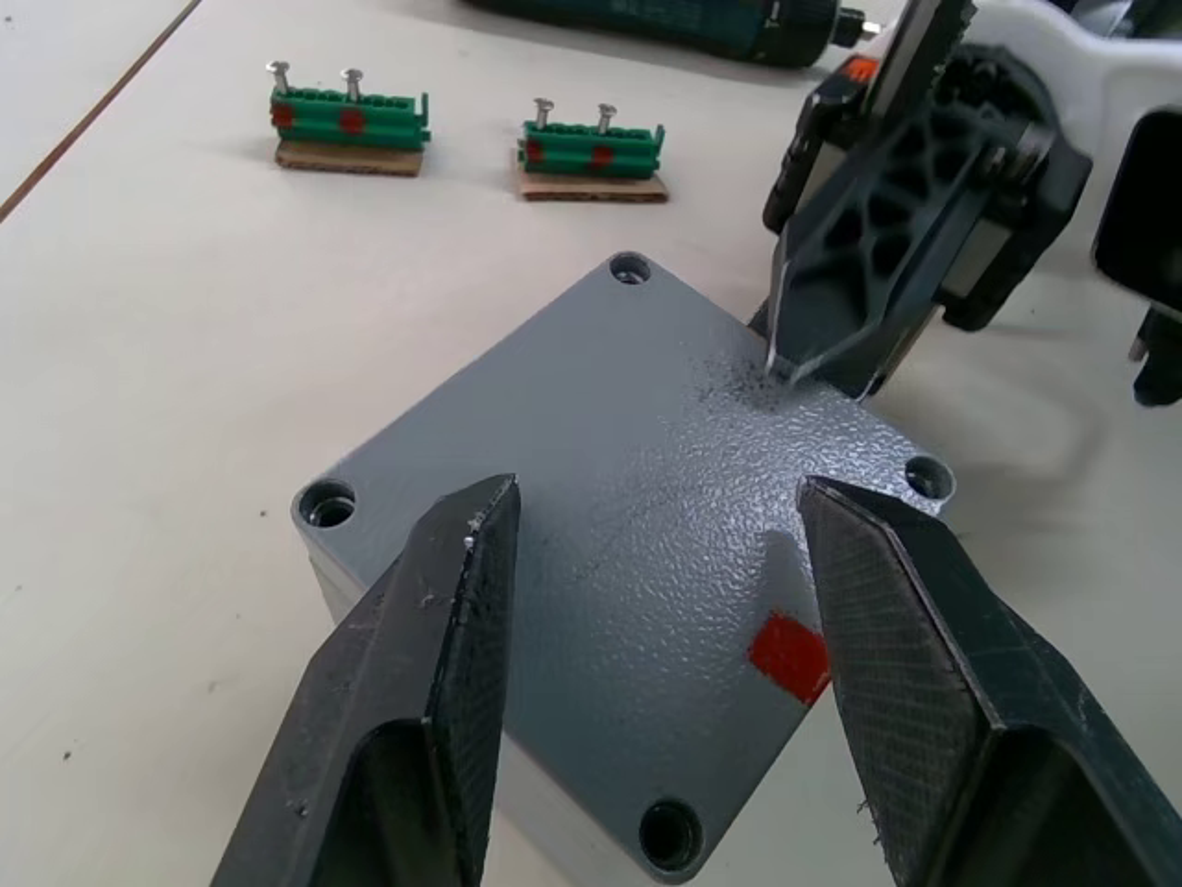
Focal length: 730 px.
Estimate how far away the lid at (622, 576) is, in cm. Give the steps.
Real size ≈ 7.0 cm
Opposite edges: (397, 419), (811, 707)
Size in pixels = √((811 − 397)² + (707 − 419)²) = 504 px
Distance = focal length × real size / size in pixels = 730 × 7.0 / 504 = 10.1 cm
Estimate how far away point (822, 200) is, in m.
0.128
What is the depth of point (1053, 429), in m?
0.217
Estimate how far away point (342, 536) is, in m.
0.097
